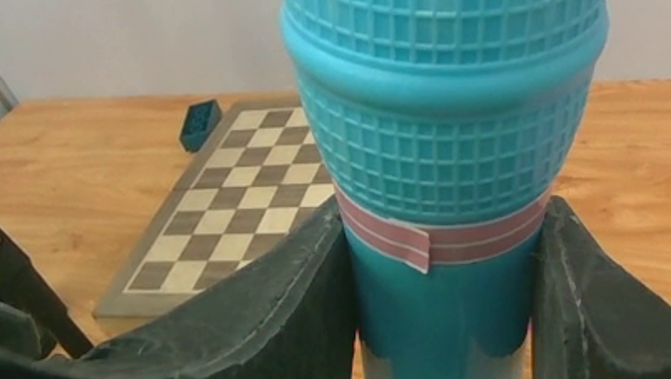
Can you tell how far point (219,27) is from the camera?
81.6 centimeters
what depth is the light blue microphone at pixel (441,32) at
7.7 centimeters
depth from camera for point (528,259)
11.1 centimeters
